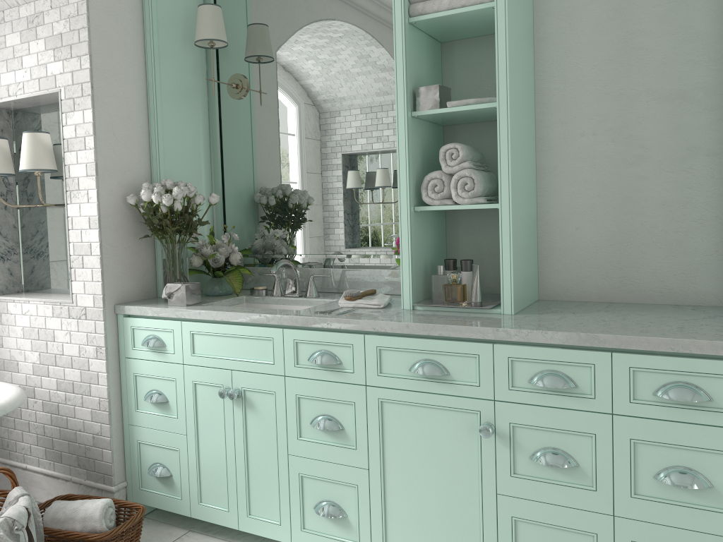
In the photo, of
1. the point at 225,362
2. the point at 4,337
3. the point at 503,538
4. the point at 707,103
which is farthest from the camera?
the point at 4,337

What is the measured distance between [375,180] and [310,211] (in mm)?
439

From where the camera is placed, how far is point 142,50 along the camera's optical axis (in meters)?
3.40

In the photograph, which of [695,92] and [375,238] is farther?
[375,238]

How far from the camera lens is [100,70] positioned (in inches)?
125

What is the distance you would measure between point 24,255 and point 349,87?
219 centimetres

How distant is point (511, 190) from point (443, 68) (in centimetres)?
88

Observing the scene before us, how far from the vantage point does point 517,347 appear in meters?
2.25

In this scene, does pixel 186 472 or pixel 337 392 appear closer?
pixel 337 392

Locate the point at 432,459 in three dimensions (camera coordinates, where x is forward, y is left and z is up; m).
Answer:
(2.44, -0.28, -0.84)

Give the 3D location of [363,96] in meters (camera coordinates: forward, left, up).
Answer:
(3.28, -0.01, 0.78)

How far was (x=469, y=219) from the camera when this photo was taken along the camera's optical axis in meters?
3.06

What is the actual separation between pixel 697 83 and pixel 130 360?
2.93m

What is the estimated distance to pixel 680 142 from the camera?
2.60 m

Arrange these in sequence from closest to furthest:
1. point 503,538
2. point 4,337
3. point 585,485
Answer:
point 585,485 < point 503,538 < point 4,337

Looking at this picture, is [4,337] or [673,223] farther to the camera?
[4,337]

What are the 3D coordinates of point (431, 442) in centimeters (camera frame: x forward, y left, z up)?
(244, -27, -77)

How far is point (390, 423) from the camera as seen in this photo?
99.2 inches

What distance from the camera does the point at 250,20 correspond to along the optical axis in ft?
11.8

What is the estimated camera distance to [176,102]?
11.6 ft

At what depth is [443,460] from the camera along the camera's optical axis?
2.42 metres

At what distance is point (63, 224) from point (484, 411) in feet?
8.48

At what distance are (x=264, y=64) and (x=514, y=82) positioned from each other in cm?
160
